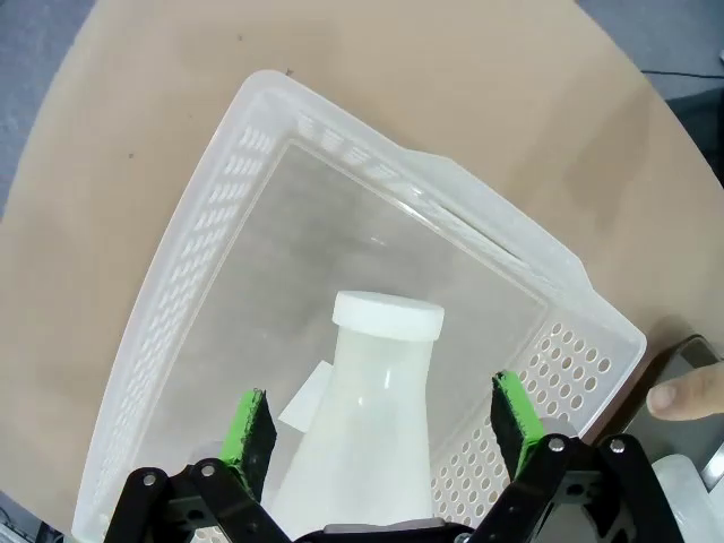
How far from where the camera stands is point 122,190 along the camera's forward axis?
19.7cm

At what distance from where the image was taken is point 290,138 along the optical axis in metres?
0.195

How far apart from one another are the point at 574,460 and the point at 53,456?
35.0 cm

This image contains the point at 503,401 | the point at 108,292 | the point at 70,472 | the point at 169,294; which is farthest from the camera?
the point at 70,472

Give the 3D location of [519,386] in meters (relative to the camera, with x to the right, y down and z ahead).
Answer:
(0.052, 0.036, 0.125)

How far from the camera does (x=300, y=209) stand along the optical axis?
0.209 meters

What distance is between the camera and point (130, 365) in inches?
5.80

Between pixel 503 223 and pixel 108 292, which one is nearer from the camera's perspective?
pixel 503 223

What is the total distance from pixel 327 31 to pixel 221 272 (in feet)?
0.461

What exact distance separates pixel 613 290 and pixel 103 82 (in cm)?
34.1

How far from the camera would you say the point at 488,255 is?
0.223 metres

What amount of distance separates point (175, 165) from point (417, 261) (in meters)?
0.141

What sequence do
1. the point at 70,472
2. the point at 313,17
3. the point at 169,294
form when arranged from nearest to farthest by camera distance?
the point at 169,294 < the point at 313,17 < the point at 70,472

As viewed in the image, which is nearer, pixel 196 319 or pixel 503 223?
pixel 503 223

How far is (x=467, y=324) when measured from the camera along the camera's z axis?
235mm

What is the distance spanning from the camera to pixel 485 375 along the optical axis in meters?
0.245

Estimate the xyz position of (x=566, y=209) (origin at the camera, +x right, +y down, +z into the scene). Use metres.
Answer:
(0.122, -0.040, 0.223)

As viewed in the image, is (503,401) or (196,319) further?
(196,319)

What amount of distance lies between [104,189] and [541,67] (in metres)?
0.258

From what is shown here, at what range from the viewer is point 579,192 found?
22.1cm

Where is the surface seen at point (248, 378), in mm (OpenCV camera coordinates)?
(-67, 60, 231)

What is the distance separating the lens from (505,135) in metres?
0.208
